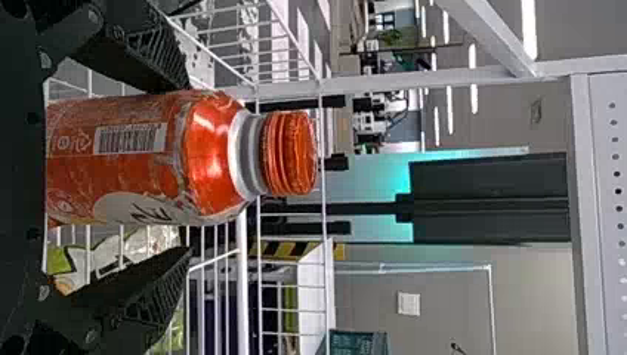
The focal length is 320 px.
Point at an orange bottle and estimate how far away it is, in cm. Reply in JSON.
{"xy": [148, 159], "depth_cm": 12.5}
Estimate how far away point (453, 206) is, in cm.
117.7
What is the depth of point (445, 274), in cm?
181.1
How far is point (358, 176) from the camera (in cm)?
199.1
